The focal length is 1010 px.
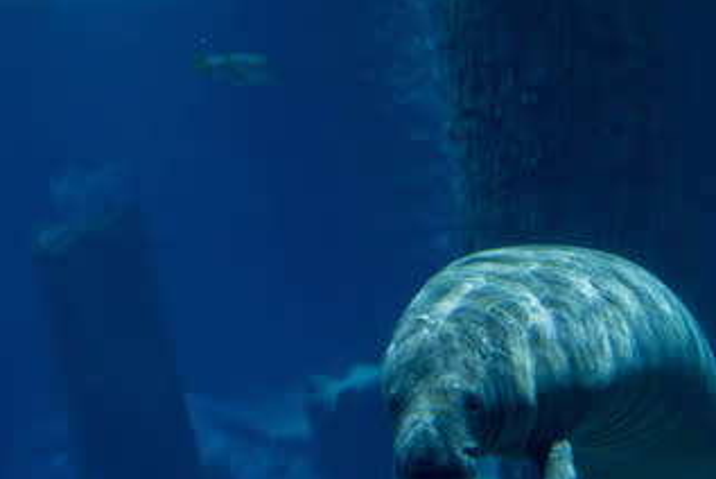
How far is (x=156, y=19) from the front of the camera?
3346cm

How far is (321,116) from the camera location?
2440 centimetres

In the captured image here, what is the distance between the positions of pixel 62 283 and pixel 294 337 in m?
18.1

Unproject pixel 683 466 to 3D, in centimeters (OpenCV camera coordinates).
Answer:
(157, 110, 477)

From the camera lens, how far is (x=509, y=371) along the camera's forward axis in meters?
3.46

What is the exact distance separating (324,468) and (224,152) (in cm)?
2610

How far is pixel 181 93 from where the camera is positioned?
57117 millimetres

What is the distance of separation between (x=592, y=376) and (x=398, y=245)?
46.1 ft

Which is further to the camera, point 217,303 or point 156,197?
point 156,197

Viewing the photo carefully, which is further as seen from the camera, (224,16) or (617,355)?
(224,16)

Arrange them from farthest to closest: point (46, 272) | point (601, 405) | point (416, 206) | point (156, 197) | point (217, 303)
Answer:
1. point (156, 197)
2. point (217, 303)
3. point (416, 206)
4. point (46, 272)
5. point (601, 405)

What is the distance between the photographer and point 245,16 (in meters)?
36.2

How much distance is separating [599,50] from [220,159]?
1270 inches

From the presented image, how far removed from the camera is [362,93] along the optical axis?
1866 cm

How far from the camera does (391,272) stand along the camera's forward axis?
18.0 meters

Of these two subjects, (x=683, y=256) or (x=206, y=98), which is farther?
(x=206, y=98)

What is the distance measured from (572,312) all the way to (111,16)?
27.7 m

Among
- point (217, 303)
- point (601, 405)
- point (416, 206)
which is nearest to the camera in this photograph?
point (601, 405)

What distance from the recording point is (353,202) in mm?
20315

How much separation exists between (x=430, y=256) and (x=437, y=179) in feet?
4.46

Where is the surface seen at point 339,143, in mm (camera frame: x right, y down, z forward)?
(-361, -2027, 21452)

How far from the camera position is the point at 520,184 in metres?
5.81

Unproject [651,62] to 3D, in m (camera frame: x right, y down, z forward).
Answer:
(1.76, -1.06, 5.91)
